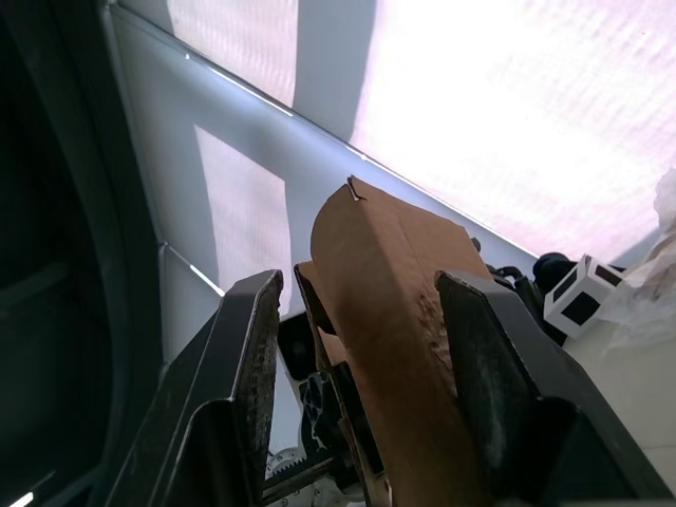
Is the spot at pixel (320, 270) more remote from the camera than the spot at pixel (496, 370)?
=> yep
Of the spot at pixel (211, 341) and the spot at pixel (448, 301), which is a longer way from the camera?
=> spot at pixel (448, 301)
Could you work out the distance between the spot at pixel (211, 341) and the spot at pixel (496, 370) (inches)? Just the number.
=> 1.9
farther from camera: the spot at pixel (521, 362) or the spot at pixel (386, 437)?
=> spot at pixel (386, 437)
Say whether the spot at pixel (532, 333) is located less than 4.1 inches from the camera that shot this.
=> yep
